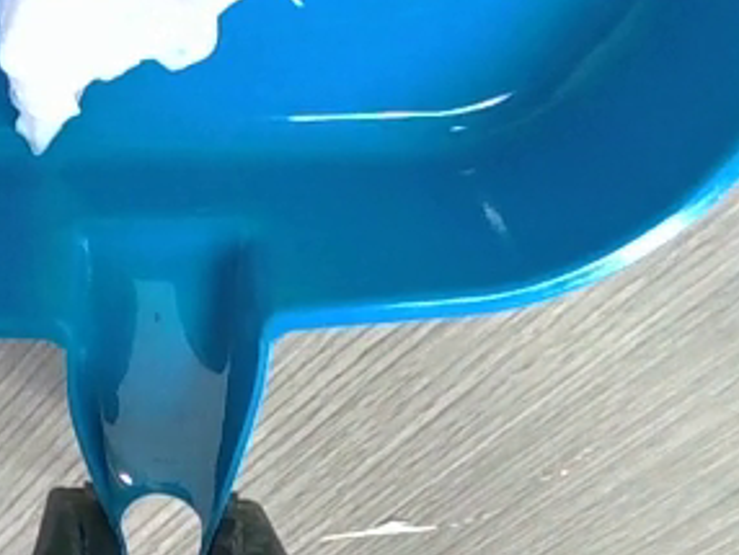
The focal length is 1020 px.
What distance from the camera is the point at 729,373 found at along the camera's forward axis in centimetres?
19.4

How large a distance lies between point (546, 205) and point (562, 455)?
0.331 ft

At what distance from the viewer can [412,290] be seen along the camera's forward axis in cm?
10.4

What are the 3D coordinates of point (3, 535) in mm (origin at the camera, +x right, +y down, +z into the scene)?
(-66, 47, 174)

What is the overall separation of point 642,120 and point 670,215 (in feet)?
0.041

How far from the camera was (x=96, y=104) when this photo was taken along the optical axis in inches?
4.40

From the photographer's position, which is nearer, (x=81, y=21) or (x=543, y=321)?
(x=81, y=21)

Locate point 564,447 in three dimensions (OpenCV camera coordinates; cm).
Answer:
(3.6, 3.3, 19.8)

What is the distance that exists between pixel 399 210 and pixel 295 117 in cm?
1.7

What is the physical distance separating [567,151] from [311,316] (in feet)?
0.108

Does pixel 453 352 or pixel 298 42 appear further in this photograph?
pixel 453 352

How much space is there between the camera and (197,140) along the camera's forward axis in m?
0.117

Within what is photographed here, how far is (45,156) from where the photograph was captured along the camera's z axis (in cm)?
11.4

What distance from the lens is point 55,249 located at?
10.6 centimetres

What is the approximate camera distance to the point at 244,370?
11.1 cm

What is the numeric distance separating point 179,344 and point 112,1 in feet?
0.123

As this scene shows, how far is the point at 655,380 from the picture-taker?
0.190 meters

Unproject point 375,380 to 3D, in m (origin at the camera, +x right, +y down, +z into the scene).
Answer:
(0.001, 0.017, 0.170)

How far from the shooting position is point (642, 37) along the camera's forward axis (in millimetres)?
113

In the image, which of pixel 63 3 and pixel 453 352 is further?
pixel 453 352

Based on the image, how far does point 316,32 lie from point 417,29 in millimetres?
11
